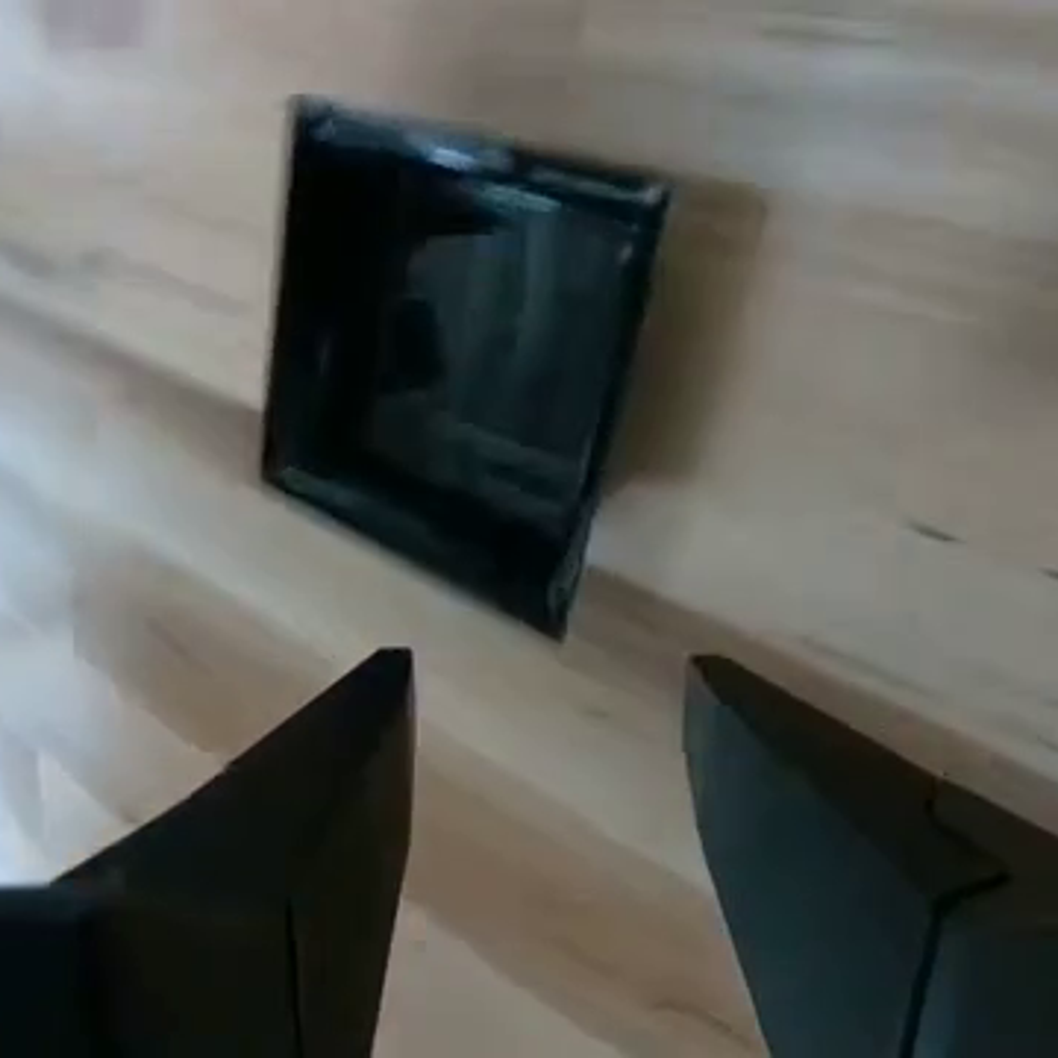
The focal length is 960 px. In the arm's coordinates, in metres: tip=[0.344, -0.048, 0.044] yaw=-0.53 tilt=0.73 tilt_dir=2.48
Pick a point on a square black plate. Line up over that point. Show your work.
Square black plate: pixel (459, 351)
Spot straight below the gripper: (726, 619)
Error right in the picture ≈ -0.042 m
Error up in the picture ≈ 0.037 m
Picture right, in the arm's axes = (cos(yaw), sin(yaw)) = (cos(-0.53), sin(-0.53)) = (0.863, -0.506)
Picture up, in the arm's axes = (-sin(yaw), cos(yaw)) = (0.506, 0.863)
Move = error right * picture right + error up * picture up = -0.042 * (0.863, -0.506) + 0.037 * (0.506, 0.863) = (-0.018, 0.053) m
New position = tip + move = (0.344, -0.048) + (-0.018, 0.053) = (0.326, 0.005) m
Distance to move = sqrt((-0.018)^2 + 0.053^2) = 0.056 m
Lined up to begin with (within 0.02 m)? 0.056 >= 0.02, so no
